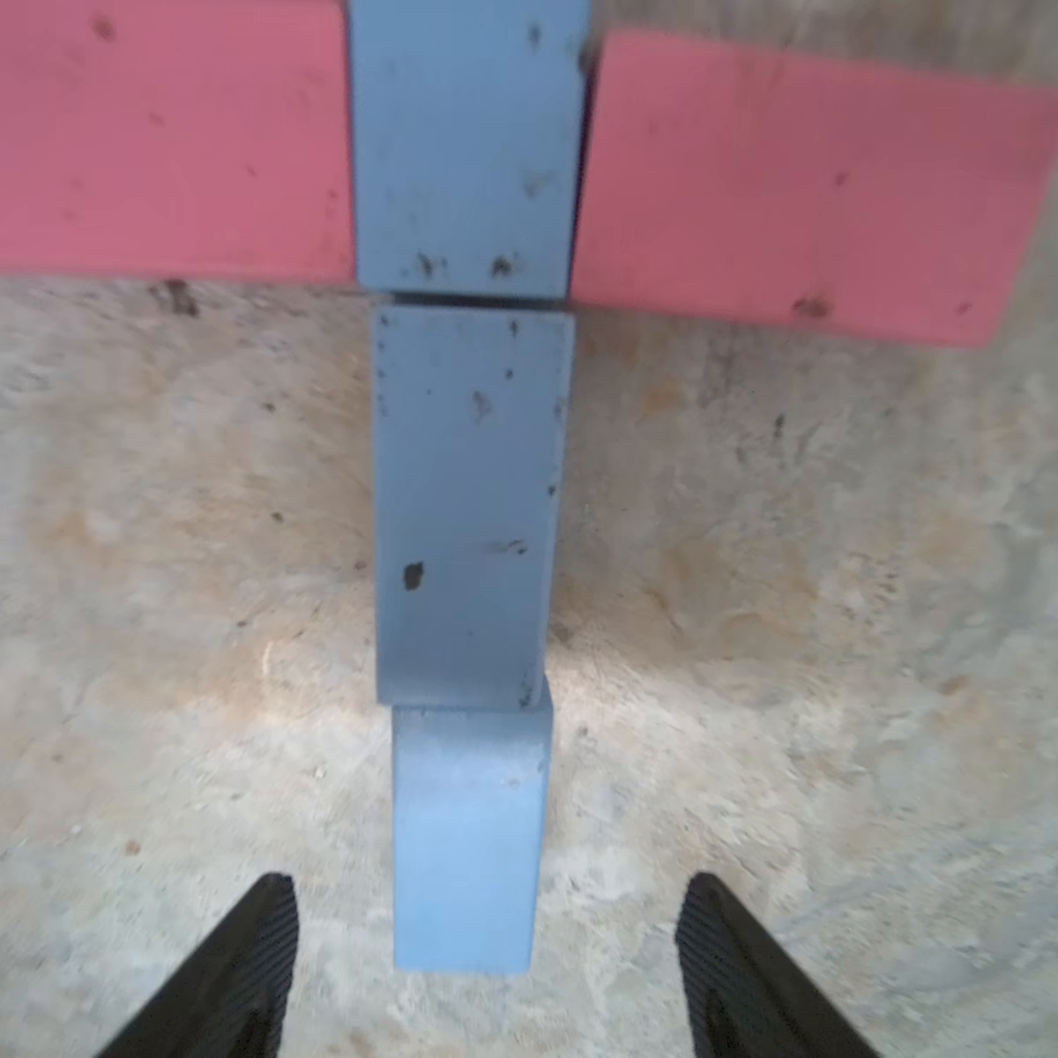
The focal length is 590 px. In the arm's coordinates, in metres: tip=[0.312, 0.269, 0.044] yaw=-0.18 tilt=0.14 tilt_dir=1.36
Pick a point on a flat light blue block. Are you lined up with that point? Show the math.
Flat light blue block: pixel (465, 844)
Spot straight below the gripper: (486, 816)
Error right in the image ~ -0.004 m
Error up in the image ~ -0.006 m
Image right, in the arm's axes = (cos(yaw), sin(yaw)) = (cos(-0.18), sin(-0.18)) = (0.984, -0.179)
Image up, in the arm's axes = (-sin(yaw), cos(yaw)) = (0.179, 0.984)
Move = error right * image right + error up * image up = -0.004 * (0.984, -0.179) + (-0.006) * (0.179, 0.984) = (-0.005, -0.005) m
Goal = tip + move = (0.312, 0.269) + (-0.005, -0.005) = (0.307, 0.264) m
Length of the move = sqrt((-0.005)**2 + (-0.005)**2) = 0.007 m
Lined up (within 0.02 m)? 0.007 < 0.02, so yes
